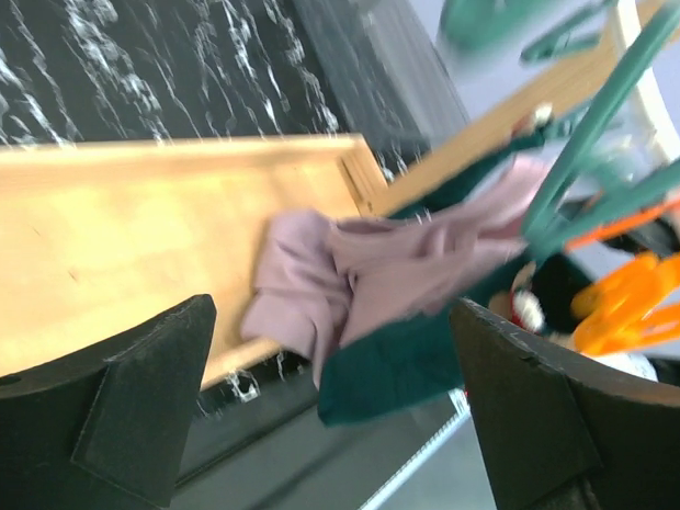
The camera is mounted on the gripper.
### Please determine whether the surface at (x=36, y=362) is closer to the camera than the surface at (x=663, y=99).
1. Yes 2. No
1

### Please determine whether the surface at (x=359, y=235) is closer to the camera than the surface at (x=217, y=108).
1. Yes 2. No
1

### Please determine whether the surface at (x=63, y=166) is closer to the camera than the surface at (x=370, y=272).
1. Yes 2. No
1

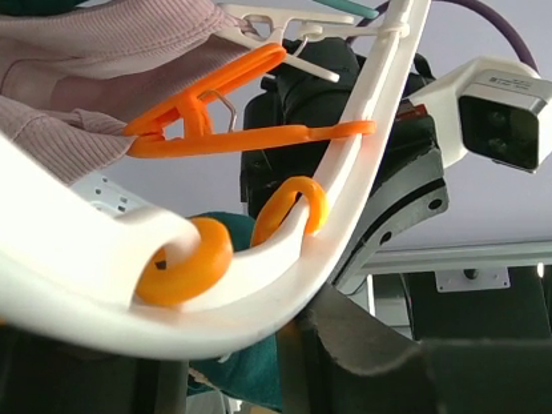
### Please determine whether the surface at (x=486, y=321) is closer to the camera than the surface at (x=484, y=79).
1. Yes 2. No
2

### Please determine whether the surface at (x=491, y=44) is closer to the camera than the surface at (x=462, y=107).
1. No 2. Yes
1

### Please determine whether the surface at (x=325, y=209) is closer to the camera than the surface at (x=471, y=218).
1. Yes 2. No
1

